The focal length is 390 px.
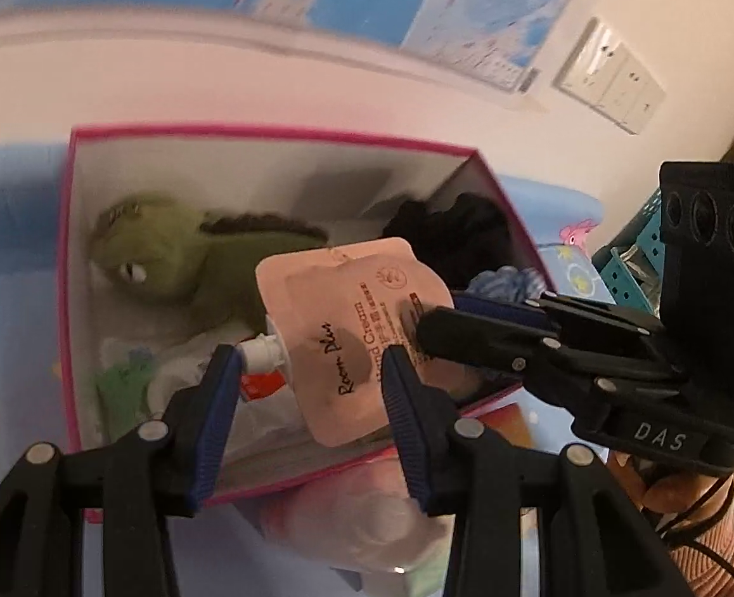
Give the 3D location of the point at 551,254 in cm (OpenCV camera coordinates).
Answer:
(24.9, -5.3, 48.0)

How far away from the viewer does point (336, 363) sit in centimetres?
13.3

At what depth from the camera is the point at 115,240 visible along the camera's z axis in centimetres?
16.7

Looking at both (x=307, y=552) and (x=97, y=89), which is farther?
(x=97, y=89)

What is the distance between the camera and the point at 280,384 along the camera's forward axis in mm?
196

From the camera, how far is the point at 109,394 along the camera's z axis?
163 mm

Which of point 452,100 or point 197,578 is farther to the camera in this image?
point 452,100

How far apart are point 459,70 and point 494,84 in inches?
1.75

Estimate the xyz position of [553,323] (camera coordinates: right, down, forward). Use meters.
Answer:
(0.081, 0.012, 0.155)

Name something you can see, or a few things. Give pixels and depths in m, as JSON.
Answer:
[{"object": "pink box", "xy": [263, 139], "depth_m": 0.201}, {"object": "wall", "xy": [199, 61], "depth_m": 0.187}]

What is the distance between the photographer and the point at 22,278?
7.24 inches

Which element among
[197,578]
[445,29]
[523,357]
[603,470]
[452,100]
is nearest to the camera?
[603,470]

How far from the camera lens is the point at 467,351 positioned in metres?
0.14

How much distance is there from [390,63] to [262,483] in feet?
0.87

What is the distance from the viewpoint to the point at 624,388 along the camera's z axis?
0.10 metres

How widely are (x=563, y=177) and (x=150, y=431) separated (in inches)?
21.13

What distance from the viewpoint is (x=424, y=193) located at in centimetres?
31.9

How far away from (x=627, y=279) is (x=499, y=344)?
2.812 feet
